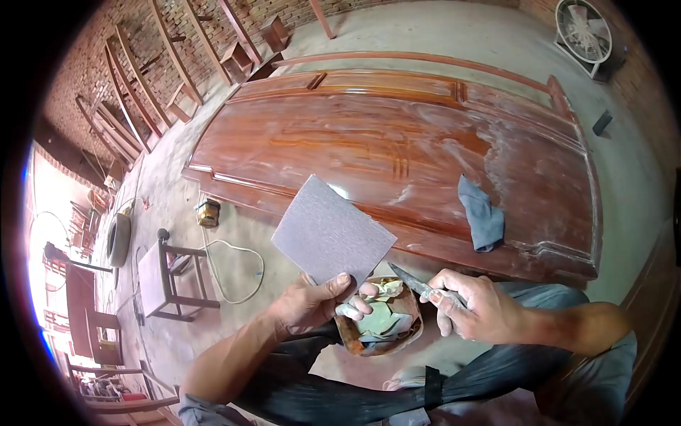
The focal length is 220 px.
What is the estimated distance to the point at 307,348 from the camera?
0.423m

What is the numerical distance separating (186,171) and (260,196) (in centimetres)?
56.2

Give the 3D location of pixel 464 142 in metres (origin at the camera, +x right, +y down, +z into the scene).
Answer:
(0.307, -0.218, 0.548)

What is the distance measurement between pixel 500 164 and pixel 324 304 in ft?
1.844

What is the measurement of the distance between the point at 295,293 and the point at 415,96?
704mm

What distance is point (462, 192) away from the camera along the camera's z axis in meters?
0.482

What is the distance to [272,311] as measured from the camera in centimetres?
25.8

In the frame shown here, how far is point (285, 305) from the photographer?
25.6 cm

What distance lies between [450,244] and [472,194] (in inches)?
5.13

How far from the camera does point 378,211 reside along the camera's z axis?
0.552 meters

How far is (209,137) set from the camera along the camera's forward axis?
2.613 feet

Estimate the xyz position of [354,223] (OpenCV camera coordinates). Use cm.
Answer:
(-0.5, 0.6, 26.7)

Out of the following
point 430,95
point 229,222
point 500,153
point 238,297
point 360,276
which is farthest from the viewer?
point 229,222

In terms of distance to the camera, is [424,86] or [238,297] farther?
[238,297]

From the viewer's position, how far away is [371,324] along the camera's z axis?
1.918 ft

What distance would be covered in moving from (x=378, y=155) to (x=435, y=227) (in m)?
0.247

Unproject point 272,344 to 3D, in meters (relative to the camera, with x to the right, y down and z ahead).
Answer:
(-0.123, 0.181, 0.257)

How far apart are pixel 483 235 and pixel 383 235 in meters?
0.319

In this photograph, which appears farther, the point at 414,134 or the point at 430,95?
the point at 430,95

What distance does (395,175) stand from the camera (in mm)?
560

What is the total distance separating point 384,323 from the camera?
568 millimetres

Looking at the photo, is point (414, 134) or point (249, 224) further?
point (249, 224)

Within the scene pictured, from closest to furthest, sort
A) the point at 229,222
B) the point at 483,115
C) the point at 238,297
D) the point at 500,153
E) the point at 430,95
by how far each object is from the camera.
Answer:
the point at 500,153, the point at 483,115, the point at 430,95, the point at 238,297, the point at 229,222
